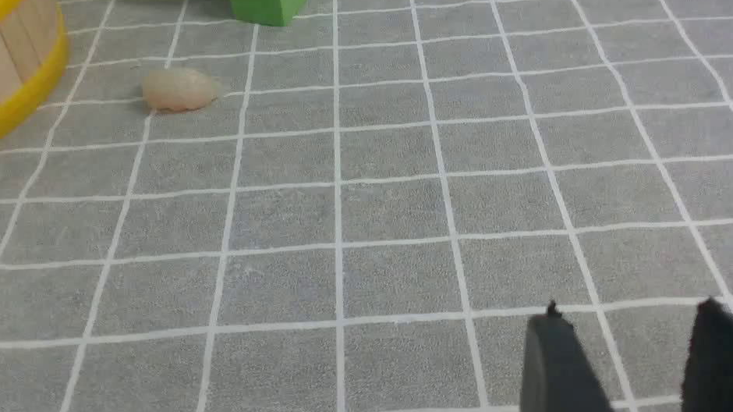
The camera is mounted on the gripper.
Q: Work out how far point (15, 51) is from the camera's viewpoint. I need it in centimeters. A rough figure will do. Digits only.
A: 37
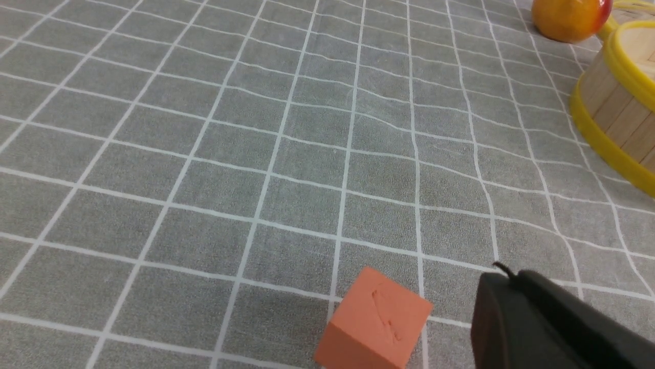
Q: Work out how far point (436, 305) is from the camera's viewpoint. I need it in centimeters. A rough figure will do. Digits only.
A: 25
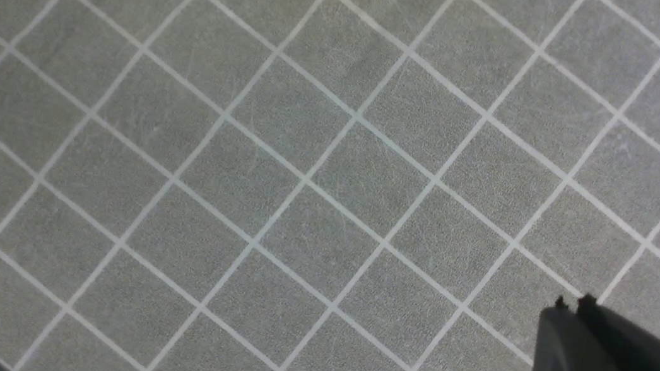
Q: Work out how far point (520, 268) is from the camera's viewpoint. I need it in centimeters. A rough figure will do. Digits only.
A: 28
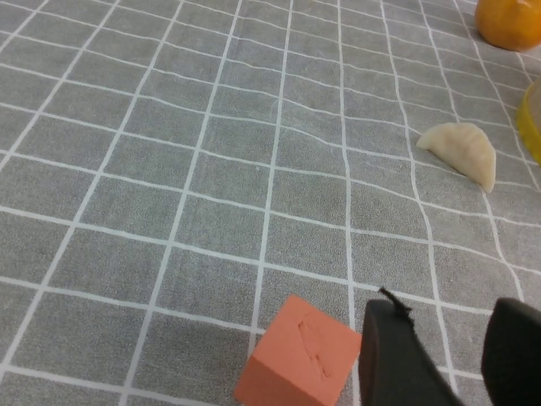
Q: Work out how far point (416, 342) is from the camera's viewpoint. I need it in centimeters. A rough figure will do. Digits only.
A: 10
